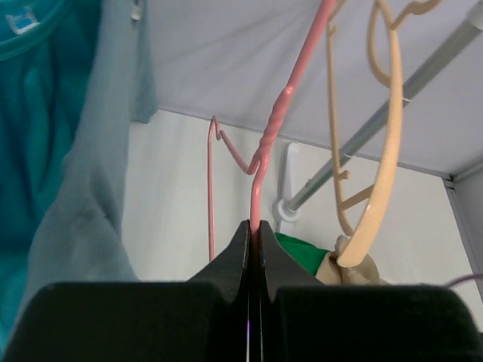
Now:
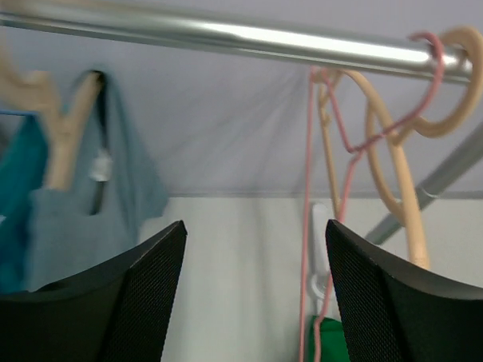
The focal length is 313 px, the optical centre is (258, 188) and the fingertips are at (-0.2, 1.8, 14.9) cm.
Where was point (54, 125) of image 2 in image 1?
out of view
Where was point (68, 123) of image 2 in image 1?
out of view
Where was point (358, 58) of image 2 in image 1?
out of view
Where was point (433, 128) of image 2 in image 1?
[422, 6]
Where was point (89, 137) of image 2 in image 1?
out of view
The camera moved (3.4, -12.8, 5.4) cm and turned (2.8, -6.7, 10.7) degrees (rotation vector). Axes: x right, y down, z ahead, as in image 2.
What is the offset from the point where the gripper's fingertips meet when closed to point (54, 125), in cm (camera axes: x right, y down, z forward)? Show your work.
In image 1: out of view, so can't triangulate
Depth by eye ≈ 20.4 cm
Right of the camera ≈ -13.5 cm
Down from the camera ≈ -4.2 cm
Offset = (right, down, depth) - fingertips = (-13.5, -4.2, 20.4) - (-0.2, 1.8, 14.9) = (-13.3, -6.0, 5.5) cm
Between the fingers? no
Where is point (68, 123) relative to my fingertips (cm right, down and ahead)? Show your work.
In image 1: out of view, so can't triangulate
Depth by eye ≈ 23.0 cm
Right of the camera = (x - centre x) · depth / focal length = (68 - 258) · 23.0 / 313 = -14.0 cm
Down from the camera = (y - centre y) · depth / focal length = (123 - 188) · 23.0 / 313 = -4.8 cm
Offset = (right, down, depth) - fingertips = (-14.0, -4.8, 23.0) - (-0.2, 1.8, 14.9) = (-13.8, -6.6, 8.1) cm
Between the fingers? no
